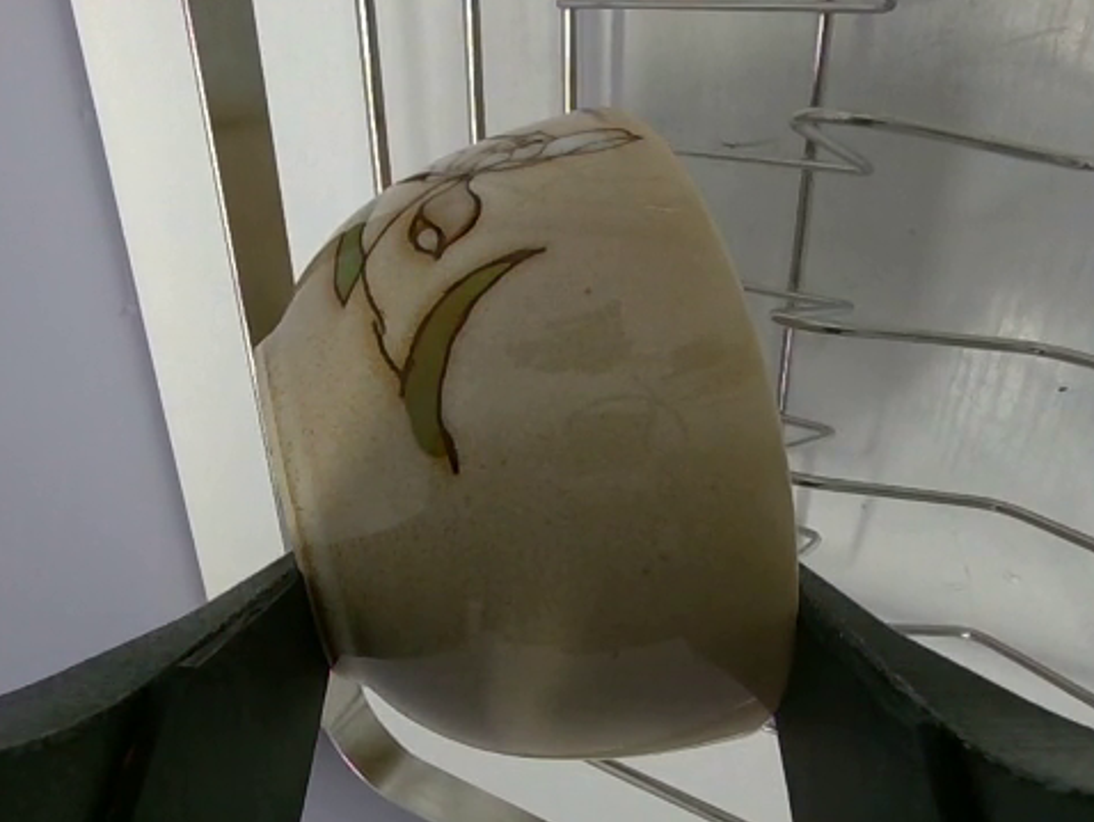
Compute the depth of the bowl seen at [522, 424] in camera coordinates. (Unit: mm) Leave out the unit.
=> 110
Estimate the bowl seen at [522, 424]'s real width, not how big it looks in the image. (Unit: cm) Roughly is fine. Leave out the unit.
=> 7
